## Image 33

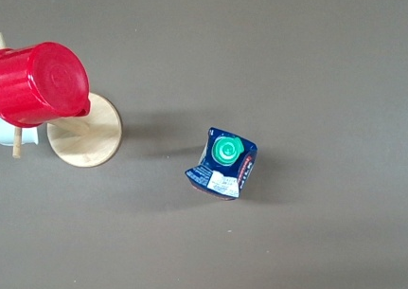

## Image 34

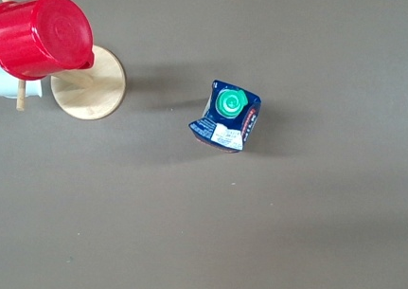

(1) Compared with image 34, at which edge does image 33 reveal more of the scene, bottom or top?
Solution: top
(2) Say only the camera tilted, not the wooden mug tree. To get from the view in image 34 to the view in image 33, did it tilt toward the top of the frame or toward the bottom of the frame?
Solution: toward the top of the frame
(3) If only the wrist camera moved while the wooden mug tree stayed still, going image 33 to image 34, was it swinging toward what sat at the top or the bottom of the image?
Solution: the bottom
